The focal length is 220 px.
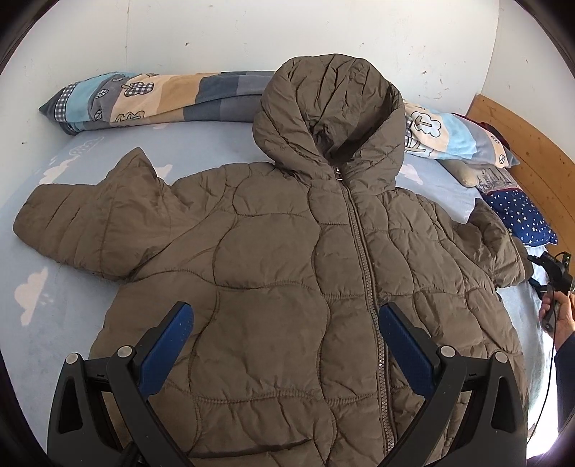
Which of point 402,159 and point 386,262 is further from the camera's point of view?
point 402,159

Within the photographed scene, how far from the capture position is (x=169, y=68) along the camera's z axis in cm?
67.5

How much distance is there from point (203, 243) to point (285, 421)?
0.168 m

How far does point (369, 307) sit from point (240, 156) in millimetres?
351

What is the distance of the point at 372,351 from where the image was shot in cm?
15.5

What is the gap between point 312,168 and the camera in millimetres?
311

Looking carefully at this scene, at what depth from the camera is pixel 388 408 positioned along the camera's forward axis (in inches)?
4.74

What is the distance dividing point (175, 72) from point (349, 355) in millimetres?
1157

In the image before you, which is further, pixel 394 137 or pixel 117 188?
pixel 394 137

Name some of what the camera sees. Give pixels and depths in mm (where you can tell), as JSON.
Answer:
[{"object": "striped patchwork quilt", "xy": [173, 97], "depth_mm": 450}, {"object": "light-blue sheet", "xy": [223, 151], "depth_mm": 408}, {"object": "wooden headboard", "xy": [532, 144]}, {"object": "brown quilted jacket", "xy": [288, 269], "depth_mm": 197}]

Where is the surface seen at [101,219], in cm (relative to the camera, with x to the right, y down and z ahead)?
(-18.8, -2.1, 16.6)

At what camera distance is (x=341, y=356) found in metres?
0.149

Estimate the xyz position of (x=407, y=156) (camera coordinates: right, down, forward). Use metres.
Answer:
(0.369, -0.253, 0.567)

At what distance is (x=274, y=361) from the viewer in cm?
14.0

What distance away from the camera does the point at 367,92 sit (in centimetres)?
32.9

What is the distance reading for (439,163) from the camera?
617 millimetres

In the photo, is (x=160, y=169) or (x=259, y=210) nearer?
(x=259, y=210)

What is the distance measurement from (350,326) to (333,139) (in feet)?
1.059
